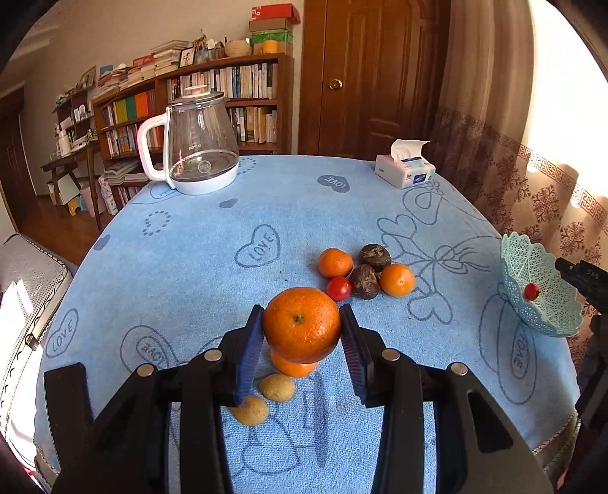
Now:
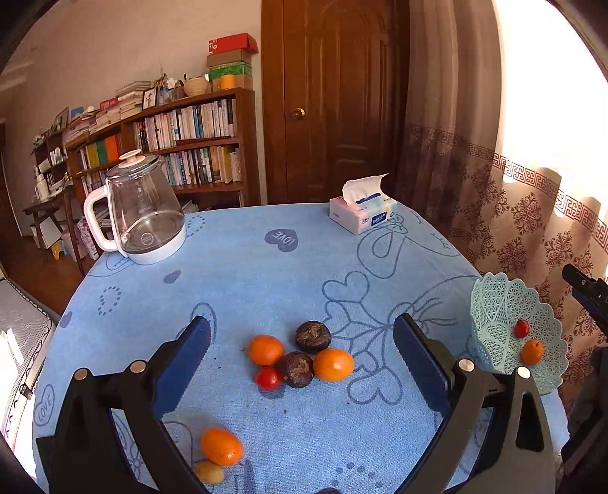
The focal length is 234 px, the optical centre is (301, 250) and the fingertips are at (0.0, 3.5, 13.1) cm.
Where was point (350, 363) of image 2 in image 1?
[412, 280]
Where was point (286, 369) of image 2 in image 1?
[357, 279]
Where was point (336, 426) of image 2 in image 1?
[401, 338]
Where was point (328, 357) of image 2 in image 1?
[393, 271]
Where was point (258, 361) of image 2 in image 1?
[329, 272]
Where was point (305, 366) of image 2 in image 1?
[374, 278]
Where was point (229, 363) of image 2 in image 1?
[295, 276]
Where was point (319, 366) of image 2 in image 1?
[385, 280]
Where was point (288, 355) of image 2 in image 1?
[357, 268]
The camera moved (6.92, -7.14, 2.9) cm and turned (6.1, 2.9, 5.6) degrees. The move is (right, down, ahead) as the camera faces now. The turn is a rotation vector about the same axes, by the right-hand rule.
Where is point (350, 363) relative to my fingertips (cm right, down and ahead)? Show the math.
In image 1: (412, 280)
Lens distortion: too large to triangulate
Depth by eye ≈ 22.1 cm
Right of the camera ≈ 5.1 cm
Down from the camera ≈ 11.8 cm
From the fingertips = (right, down, depth) - fingertips = (5.1, 11.8, 22.1) - (0.0, 3.5, 13.1) = (5.1, 8.3, 9.0) cm
Between the fingers? no
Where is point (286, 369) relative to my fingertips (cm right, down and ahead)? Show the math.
In image 1: (357, 279)
Lens distortion: too large to triangulate
Depth by eye ≈ 21.6 cm
Right of the camera ≈ -1.6 cm
Down from the camera ≈ 12.1 cm
From the fingertips = (right, down, depth) - fingertips = (-1.6, 12.1, 21.6) - (0.0, 3.5, 13.1) = (-1.6, 8.6, 8.5) cm
Between the fingers? no
